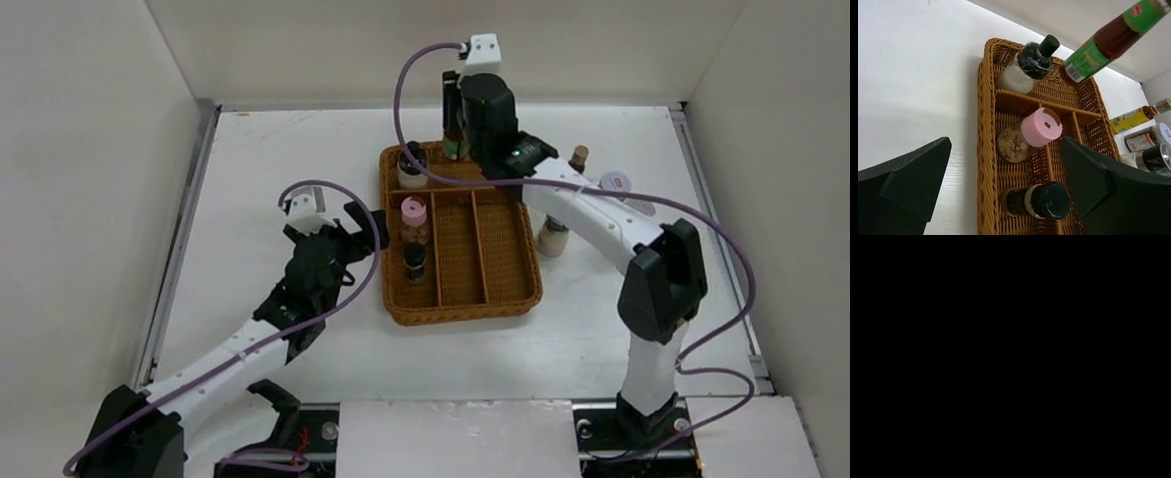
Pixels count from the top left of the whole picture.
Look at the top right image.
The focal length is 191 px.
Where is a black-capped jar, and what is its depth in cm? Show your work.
Pixel: (1048, 200)
Edges: (1036, 184), (1036, 217)
Span in pixels = 217 − 184 = 33 px
Actual span ≈ 3.7 cm
Distance from the camera = focal length × actual span / span in pixels = 191 × 3.7 / 33 = 21.4 cm
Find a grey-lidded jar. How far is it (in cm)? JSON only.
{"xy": [1149, 137], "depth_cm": 48.3}
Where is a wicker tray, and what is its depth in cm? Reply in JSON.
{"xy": [986, 147], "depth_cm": 25.9}
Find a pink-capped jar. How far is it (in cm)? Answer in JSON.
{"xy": [1039, 127], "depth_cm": 24.5}
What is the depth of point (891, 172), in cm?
8.0
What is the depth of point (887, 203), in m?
0.076
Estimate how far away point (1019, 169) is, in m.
0.328
